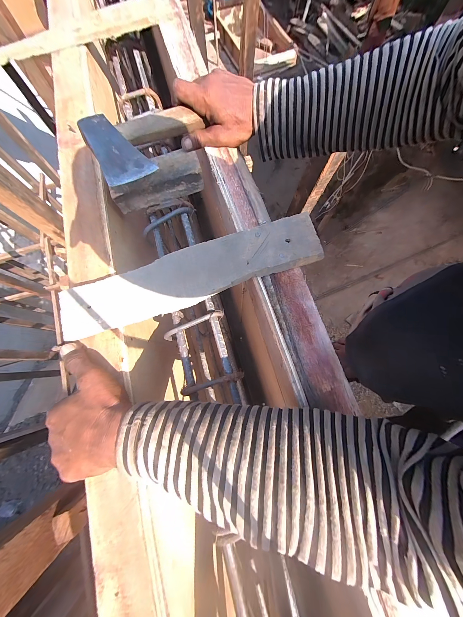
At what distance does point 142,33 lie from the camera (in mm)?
426

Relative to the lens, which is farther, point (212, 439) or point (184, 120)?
point (184, 120)

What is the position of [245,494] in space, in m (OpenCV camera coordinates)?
(0.011, 0.142, 0.156)

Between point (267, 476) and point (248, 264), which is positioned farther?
point (248, 264)

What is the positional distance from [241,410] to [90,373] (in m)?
0.167

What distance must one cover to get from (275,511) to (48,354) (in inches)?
82.08

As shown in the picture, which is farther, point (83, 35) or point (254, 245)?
point (83, 35)

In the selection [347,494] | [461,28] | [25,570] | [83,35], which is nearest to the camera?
[347,494]

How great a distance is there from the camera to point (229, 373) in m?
0.285

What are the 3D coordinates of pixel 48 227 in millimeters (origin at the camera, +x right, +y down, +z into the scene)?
(-475, -211, 531)

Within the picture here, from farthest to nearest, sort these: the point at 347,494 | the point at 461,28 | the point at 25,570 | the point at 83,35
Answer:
the point at 83,35
the point at 25,570
the point at 461,28
the point at 347,494

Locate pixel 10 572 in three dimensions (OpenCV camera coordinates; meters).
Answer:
(-0.277, 0.330, 0.256)

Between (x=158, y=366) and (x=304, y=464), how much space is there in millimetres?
292

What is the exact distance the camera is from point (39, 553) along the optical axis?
291 millimetres

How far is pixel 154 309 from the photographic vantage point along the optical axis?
0.858ft

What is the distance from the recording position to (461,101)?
0.732 feet

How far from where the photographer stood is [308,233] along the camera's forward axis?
0.902 feet

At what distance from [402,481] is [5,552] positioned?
458mm

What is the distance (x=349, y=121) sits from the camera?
0.302m

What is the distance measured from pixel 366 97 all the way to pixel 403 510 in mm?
451

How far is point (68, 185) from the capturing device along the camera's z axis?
13.24 inches

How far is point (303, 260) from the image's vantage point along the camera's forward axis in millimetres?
272

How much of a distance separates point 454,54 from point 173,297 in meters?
0.400
